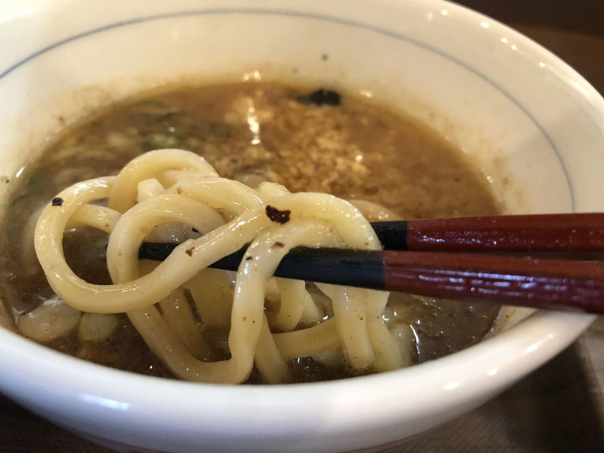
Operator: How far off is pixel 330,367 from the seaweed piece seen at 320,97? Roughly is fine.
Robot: 10 cm
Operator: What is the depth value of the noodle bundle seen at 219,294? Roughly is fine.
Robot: 17 cm
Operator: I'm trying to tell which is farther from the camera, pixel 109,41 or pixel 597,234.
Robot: pixel 109,41
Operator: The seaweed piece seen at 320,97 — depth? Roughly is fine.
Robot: 25 cm
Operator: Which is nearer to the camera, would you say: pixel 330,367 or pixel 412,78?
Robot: pixel 330,367
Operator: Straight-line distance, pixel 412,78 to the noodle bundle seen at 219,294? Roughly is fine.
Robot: 10 cm
